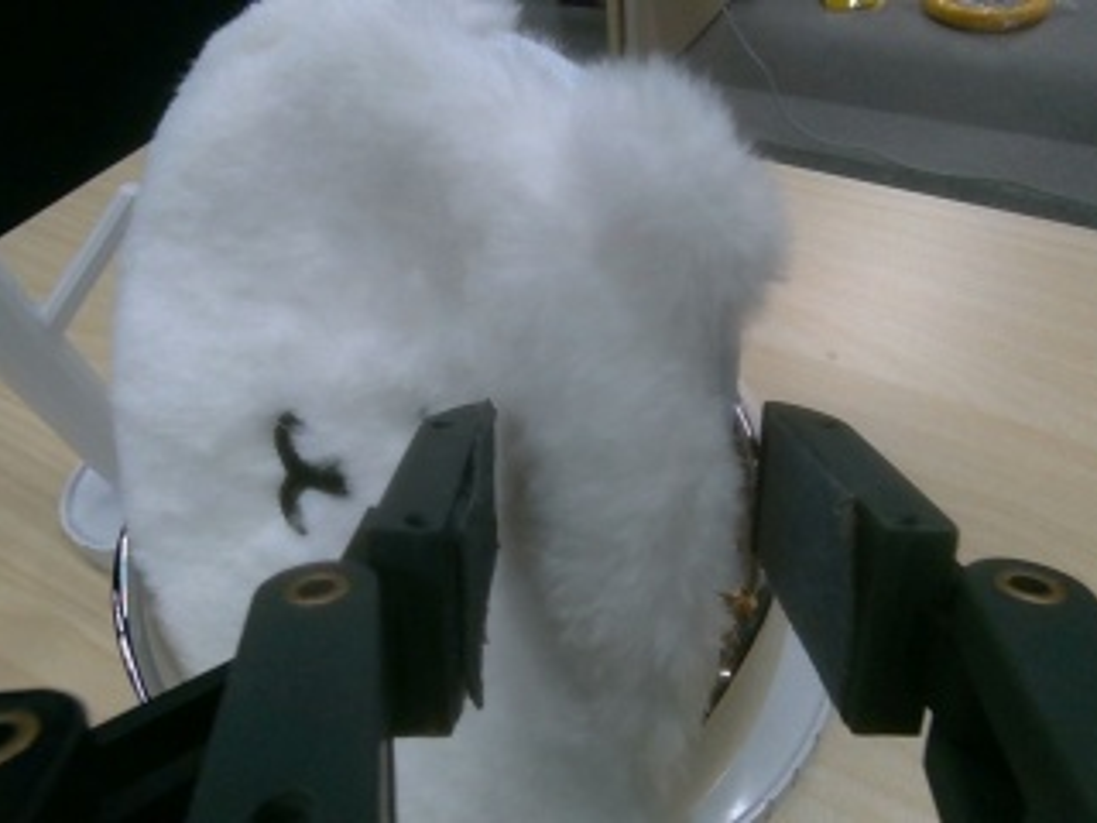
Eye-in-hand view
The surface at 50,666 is 0.0 centimetres above the table.
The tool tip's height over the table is 11.9 centimetres.
